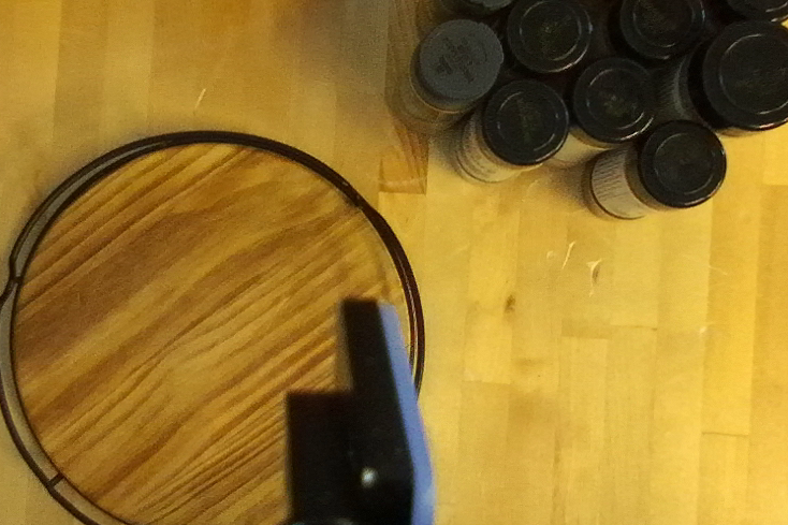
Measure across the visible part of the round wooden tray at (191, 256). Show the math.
Actual span ≈ 24.4 cm
Opposite edges: (45, 483), (339, 176)
Span in pixels = √((339 - 45)² + (483 - 176)²) = 425 px
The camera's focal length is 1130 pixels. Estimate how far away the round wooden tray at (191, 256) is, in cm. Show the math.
Distance from the camera = focal length · actual span / span in pixels = 1130 · 24.4 / 425 = 64.9 cm
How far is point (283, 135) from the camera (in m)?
0.674
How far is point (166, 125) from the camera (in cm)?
67.6
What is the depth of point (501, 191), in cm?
67.0
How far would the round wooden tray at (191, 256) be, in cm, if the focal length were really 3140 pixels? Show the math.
Distance from the camera = focal length · actual span / span in pixels = 3140 · 24.4 / 425 = 180.3 cm
